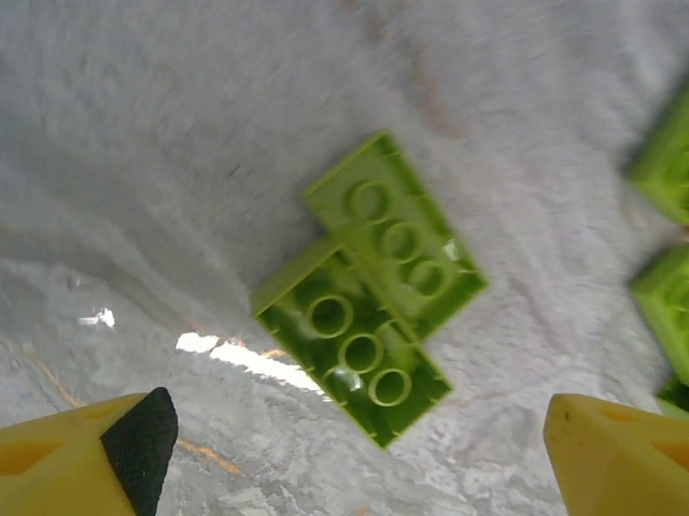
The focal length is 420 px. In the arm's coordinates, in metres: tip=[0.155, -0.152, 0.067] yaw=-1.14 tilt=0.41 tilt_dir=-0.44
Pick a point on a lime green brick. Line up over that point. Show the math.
Lime green brick: pixel (661, 287)
Where the gripper would land: (316, 352)
Offset right in the picture ~ 0.143 m
Offset up in the picture ~ 0.008 m
Picture right, in the arm's axes = (cos(yaw), sin(yaw)) = (cos(-1.14), sin(-1.14)) = (0.418, -0.909)
Picture up, in the arm's axes = (-sin(yaw), cos(yaw)) = (0.909, 0.418)
Move = offset right * picture right + offset up * picture up = 0.143 * (0.418, -0.909) + 0.008 * (0.909, 0.418) = (0.067, -0.127) m
New position = tip + move = (0.155, -0.152) + (0.067, -0.127) = (0.222, -0.279) m
Length of the move = sqrt(0.067**2 + (-0.127)**2) = 0.144 m
Lined up before the move (within 0.02 m)? 0.144 >= 0.02, so no
